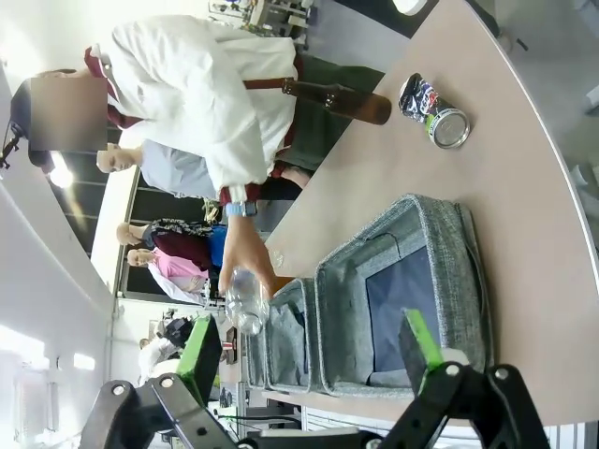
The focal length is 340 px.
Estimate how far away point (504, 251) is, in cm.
32.3
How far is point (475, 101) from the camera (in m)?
0.371
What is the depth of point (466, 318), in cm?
29.8
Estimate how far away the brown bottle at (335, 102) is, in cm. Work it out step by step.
Real size ≈ 4.9 cm
Endpoints: (333, 113), (340, 85)
Size in the image = √((340 − 333)² + (113 − 85)²) = 29 px
Depth = focal length × real size / size in the image = 340 × 4.9 / 29 = 57.4 cm
